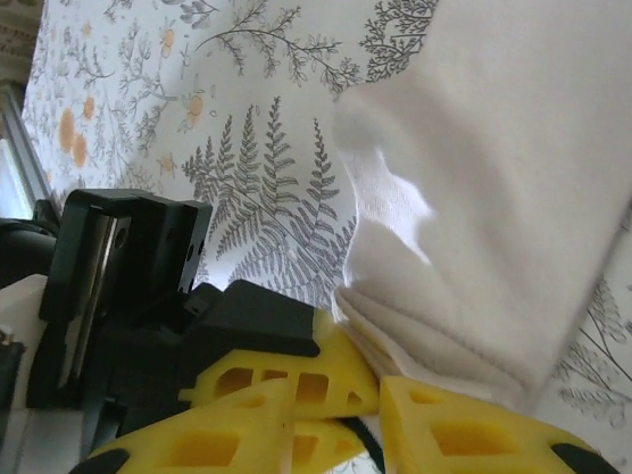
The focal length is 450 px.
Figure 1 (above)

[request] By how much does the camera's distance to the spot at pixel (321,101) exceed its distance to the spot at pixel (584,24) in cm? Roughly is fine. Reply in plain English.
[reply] From the viewpoint, the spot at pixel (321,101) is farther than the spot at pixel (584,24) by approximately 7 centimetres.
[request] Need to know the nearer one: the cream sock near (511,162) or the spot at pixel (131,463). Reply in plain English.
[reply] Of the cream sock near (511,162) and the spot at pixel (131,463), the one in front from the camera's view is the spot at pixel (131,463).
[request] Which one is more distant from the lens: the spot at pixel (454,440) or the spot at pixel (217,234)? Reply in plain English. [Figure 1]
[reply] Of the spot at pixel (454,440) and the spot at pixel (217,234), the camera is farther from the spot at pixel (217,234).
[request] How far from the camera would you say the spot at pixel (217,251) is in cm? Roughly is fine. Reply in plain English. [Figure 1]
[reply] The spot at pixel (217,251) has a depth from the camera of 24 centimetres.
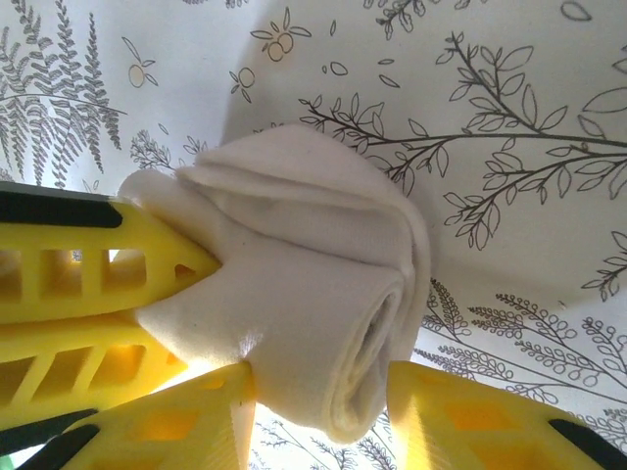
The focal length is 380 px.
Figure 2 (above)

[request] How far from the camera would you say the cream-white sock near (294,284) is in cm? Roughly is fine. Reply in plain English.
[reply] In this image, the depth of the cream-white sock near (294,284) is roughly 9 centimetres.
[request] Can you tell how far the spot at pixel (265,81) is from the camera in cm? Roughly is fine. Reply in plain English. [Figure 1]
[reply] Along the camera's viewing axis, the spot at pixel (265,81) is 21 centimetres out.
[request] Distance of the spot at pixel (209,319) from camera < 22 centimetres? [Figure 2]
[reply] Yes
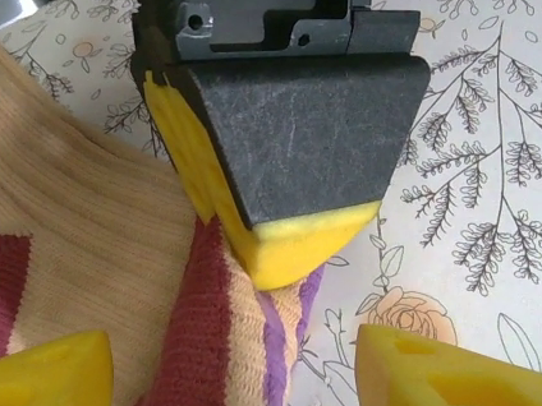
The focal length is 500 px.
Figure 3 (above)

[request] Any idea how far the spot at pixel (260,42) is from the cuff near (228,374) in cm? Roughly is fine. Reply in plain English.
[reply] distance from the spot at pixel (260,42) to the cuff near (228,374) is roughly 7 centimetres
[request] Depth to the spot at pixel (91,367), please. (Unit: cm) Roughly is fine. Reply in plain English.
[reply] The spot at pixel (91,367) appears at a camera distance of 8 centimetres.
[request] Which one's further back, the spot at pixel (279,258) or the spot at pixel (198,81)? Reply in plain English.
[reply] Comparing how far the spot at pixel (279,258) and the spot at pixel (198,81) are from the camera, the farther is the spot at pixel (279,258).
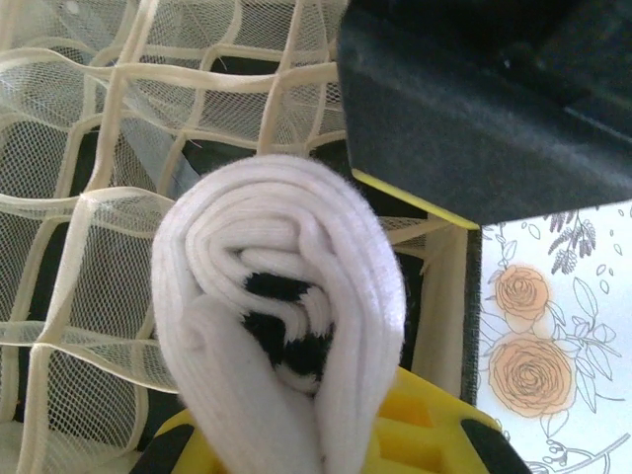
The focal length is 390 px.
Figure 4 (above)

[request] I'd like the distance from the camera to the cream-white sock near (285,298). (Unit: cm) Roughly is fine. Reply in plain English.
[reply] In this image, the depth of the cream-white sock near (285,298) is roughly 6 centimetres.
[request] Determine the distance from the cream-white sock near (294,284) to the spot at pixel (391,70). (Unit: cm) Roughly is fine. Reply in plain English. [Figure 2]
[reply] The actual distance between the cream-white sock near (294,284) and the spot at pixel (391,70) is close to 6 centimetres.
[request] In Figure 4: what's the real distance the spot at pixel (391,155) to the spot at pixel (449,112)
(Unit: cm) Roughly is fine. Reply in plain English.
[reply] Taking depth into account, the spot at pixel (391,155) and the spot at pixel (449,112) are 2 centimetres apart.
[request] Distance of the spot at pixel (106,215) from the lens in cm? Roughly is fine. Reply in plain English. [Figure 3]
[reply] The spot at pixel (106,215) sits 16 centimetres from the camera.
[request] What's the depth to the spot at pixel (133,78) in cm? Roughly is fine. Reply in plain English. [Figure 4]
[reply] The spot at pixel (133,78) appears at a camera distance of 18 centimetres.
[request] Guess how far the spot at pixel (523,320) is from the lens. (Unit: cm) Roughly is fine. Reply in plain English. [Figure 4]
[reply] Looking through the camera, the spot at pixel (523,320) is about 20 centimetres away.
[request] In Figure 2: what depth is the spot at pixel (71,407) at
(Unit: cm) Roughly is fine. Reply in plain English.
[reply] The estimated depth of the spot at pixel (71,407) from the camera is 8 centimetres.
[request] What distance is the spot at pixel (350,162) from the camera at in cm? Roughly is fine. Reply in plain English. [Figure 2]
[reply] Relative to the camera, the spot at pixel (350,162) sits at a depth of 9 centimetres.
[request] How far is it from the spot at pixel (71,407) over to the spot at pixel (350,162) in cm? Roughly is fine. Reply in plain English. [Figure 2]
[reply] The segment joining the spot at pixel (71,407) and the spot at pixel (350,162) has a length of 8 centimetres.
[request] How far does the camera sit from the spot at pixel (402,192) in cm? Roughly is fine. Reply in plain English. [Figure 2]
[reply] The spot at pixel (402,192) sits 9 centimetres from the camera.
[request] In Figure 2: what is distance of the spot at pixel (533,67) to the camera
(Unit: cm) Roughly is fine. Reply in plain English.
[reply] The spot at pixel (533,67) sits 8 centimetres from the camera.
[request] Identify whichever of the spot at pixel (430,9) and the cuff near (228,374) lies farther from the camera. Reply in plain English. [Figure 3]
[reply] Of the spot at pixel (430,9) and the cuff near (228,374), the one sitting further away is the spot at pixel (430,9).
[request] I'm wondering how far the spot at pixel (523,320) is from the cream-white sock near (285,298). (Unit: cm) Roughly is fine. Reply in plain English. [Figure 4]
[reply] The segment joining the cream-white sock near (285,298) and the spot at pixel (523,320) has a length of 17 centimetres.
